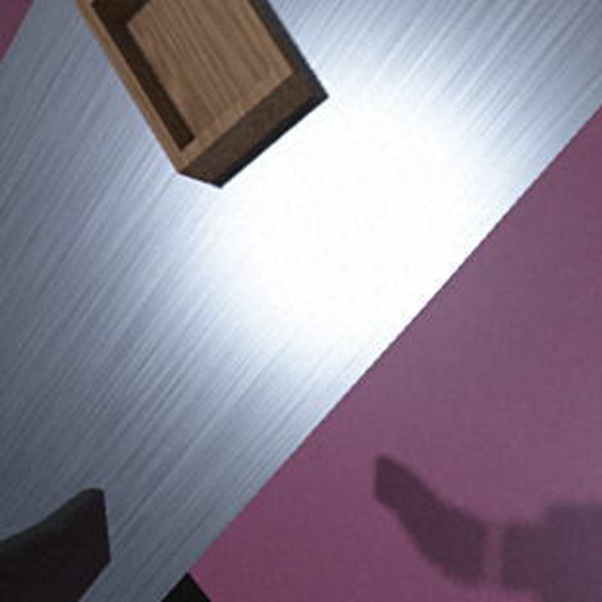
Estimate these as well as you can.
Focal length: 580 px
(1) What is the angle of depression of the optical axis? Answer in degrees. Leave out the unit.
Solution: 68
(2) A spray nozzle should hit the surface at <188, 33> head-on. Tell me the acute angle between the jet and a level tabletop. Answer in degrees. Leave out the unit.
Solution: 90
